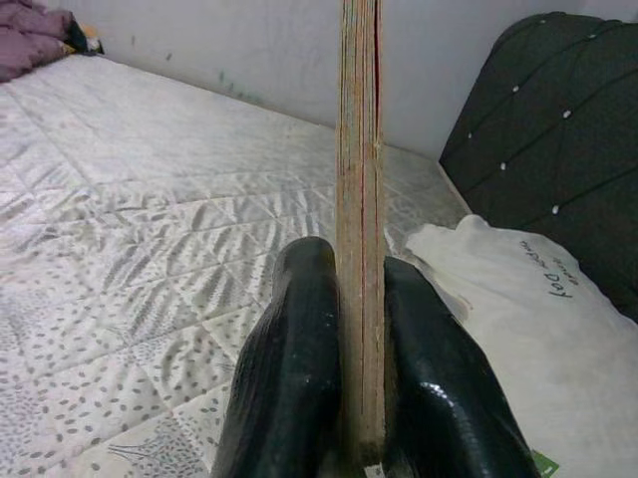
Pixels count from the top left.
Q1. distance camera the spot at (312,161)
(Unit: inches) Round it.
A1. ~46 inches

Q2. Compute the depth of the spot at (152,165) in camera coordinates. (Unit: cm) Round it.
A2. ~88 centimeters

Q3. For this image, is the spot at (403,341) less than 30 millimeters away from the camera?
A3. No

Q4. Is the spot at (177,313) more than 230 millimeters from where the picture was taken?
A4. Yes

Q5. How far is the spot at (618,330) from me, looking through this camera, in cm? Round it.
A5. ~55 centimeters

